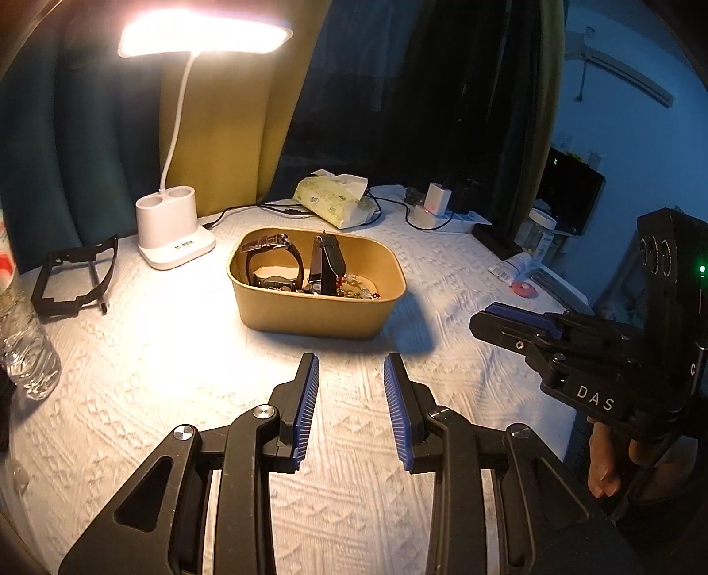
Find the distance between the spot at pixel (291, 462) and the spot at pixel (297, 179). Report lengths in mm. 534 millimetres
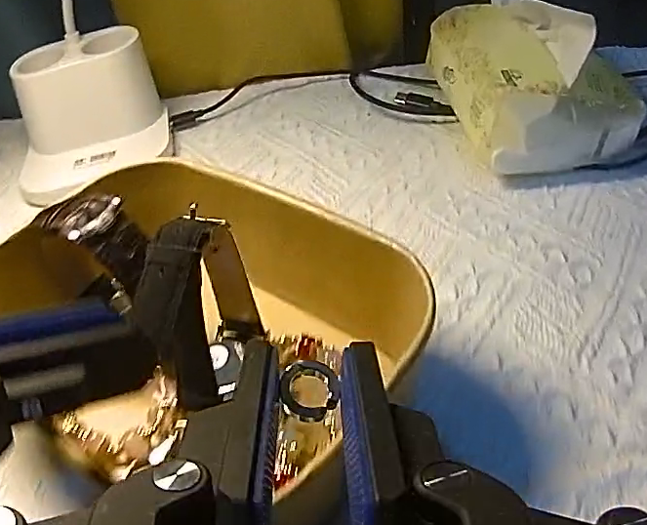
Find the distance between the spot at pixel (481, 519) and the spot at pixel (602, 470). Report lengths in mm. 129 millimetres
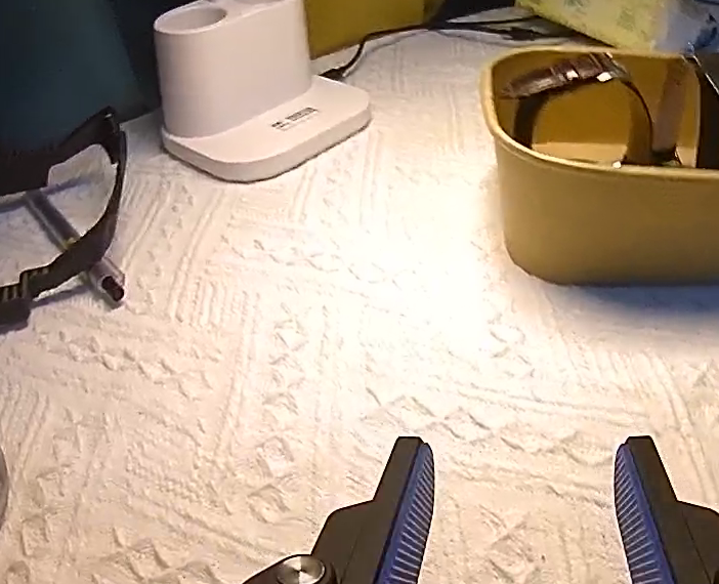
Find the distance between the spot at pixel (99, 106) and the spot at pixel (244, 155). Report lengths in mm. 132 millimetres
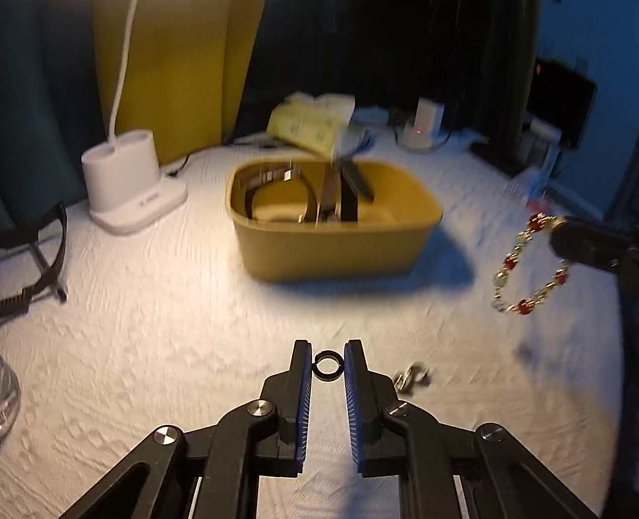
Find the distance between the spot at pixel (147, 450) and the spot at pixel (569, 396). Report lengths in mm. 260 millimetres
